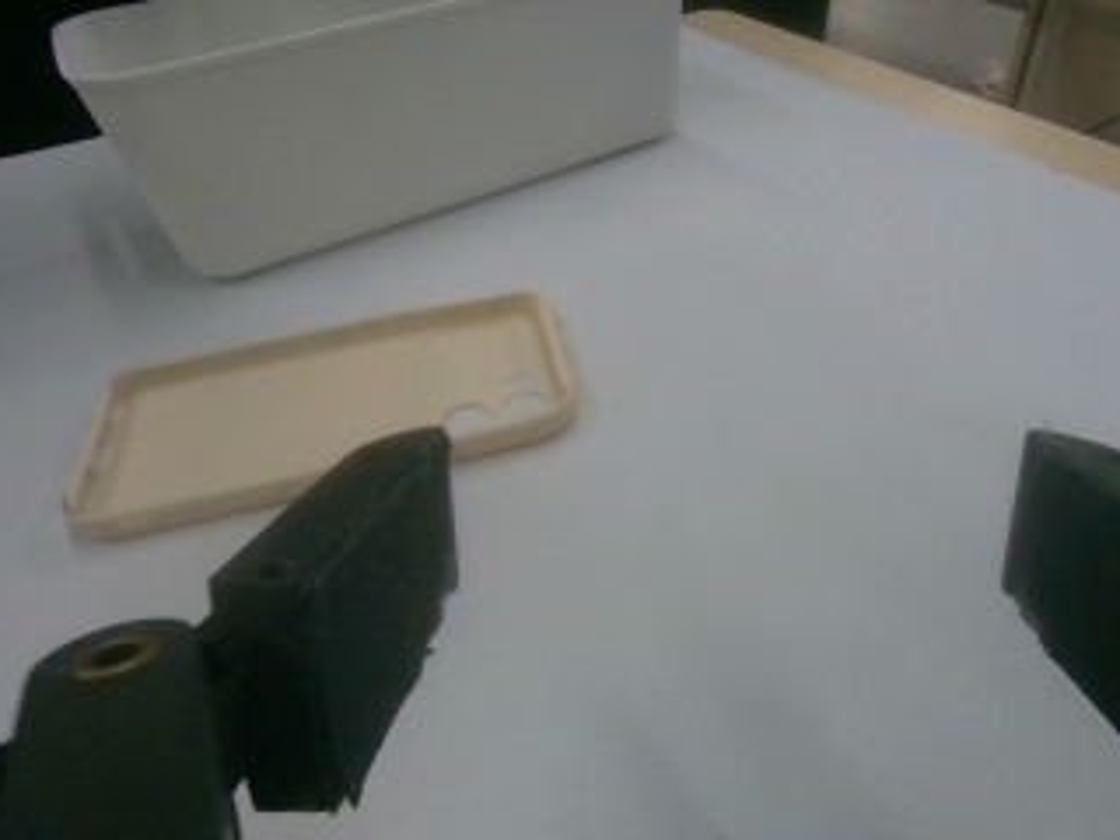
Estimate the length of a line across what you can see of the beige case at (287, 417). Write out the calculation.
True span ≈ 17.3 cm
Endpoints: (75, 466), (566, 353)
Apparent span = √((566 − 75)² + (466 − 353)²) = 504 px
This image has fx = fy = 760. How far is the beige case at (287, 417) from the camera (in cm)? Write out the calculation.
Depth = focal length × true span ÷ apparent span = 760 × 17.3 ÷ 504 = 26.1 cm
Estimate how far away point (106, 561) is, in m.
0.237
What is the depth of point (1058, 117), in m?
1.831
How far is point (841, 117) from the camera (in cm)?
44.6
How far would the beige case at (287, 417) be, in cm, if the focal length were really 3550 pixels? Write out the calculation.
Depth = focal length × true span ÷ apparent span = 3550 × 17.3 ÷ 504 = 121.9 cm
